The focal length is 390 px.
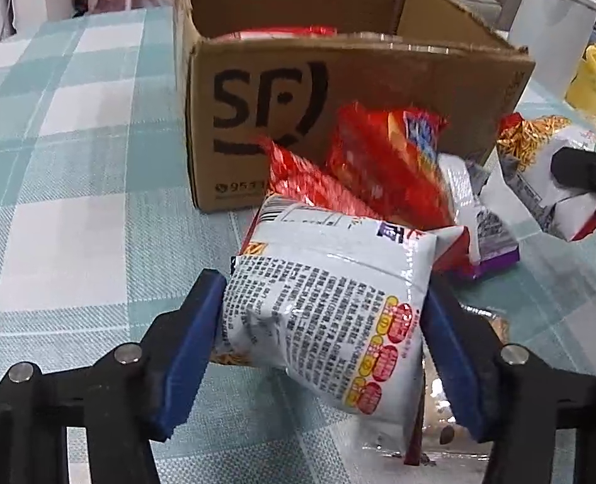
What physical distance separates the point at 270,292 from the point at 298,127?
14.1 cm

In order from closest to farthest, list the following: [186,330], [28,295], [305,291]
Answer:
[186,330]
[305,291]
[28,295]

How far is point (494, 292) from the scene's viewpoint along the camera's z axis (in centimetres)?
25.0

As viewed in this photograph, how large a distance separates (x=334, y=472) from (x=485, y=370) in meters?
0.13

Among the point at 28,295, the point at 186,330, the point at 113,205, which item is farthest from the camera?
the point at 113,205

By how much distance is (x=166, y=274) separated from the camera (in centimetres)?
23.5

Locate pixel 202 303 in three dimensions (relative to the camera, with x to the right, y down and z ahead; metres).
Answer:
(-0.026, 0.017, 0.103)

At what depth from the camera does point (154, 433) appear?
6.9 centimetres

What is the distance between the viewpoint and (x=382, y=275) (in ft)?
0.36

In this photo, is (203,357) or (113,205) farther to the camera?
(113,205)

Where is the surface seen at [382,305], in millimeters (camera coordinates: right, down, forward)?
(24, 19, 108)

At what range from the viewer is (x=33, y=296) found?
0.21 m

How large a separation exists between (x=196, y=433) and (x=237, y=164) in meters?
0.16

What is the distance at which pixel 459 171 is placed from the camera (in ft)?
0.78

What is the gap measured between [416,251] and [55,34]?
611mm

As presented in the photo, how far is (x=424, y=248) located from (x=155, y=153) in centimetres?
25.8

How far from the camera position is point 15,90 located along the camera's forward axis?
34.4 cm

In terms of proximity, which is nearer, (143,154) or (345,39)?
(345,39)

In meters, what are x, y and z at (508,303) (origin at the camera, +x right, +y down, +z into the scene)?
(0.146, 0.049, 0.244)

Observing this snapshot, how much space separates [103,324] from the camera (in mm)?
207

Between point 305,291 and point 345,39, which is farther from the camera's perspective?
point 345,39

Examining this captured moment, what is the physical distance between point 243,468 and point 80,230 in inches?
7.39

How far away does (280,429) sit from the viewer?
0.18m
